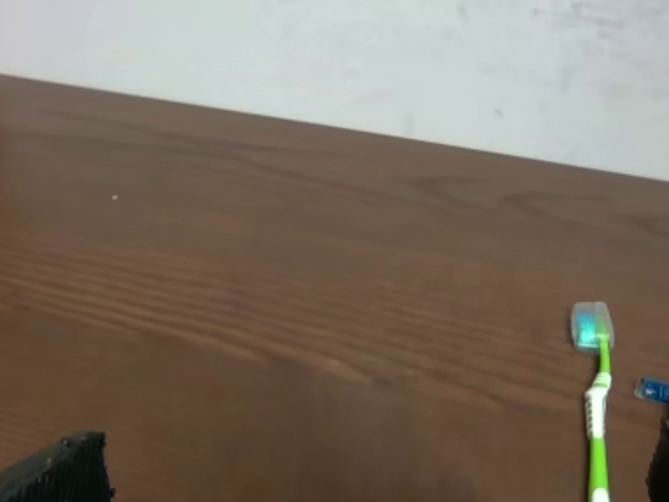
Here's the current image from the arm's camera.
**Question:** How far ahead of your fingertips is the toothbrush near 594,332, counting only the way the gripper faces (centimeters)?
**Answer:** 22.8cm

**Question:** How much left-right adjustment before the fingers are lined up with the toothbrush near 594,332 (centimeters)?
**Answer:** right: 14.0cm

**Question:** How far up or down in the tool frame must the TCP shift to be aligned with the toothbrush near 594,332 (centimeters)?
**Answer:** down: 12.7cm

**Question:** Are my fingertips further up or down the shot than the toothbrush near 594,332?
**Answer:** down

